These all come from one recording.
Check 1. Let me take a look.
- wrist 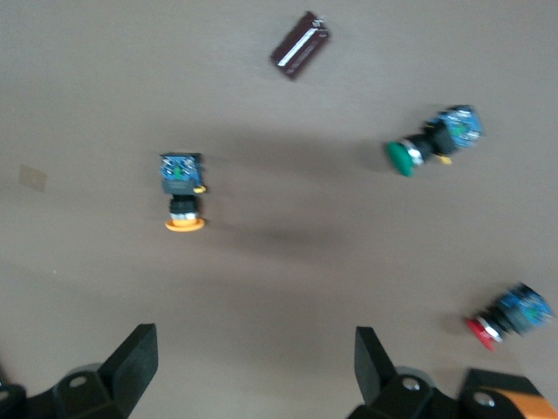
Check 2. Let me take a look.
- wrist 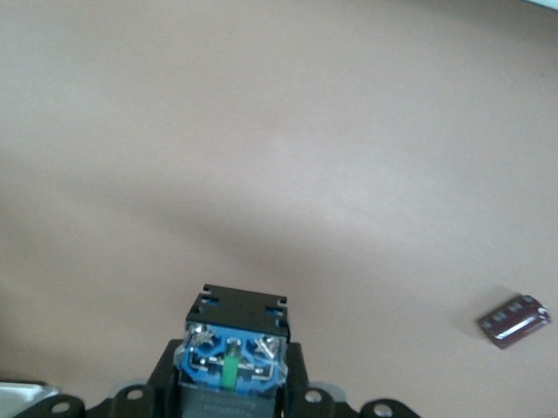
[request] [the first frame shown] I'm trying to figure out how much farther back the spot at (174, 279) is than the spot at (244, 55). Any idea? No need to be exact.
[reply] About 82 mm.
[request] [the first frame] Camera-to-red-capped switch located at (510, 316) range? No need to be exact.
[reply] About 365 mm.
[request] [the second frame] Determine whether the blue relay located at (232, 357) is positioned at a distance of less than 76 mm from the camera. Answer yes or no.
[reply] No.
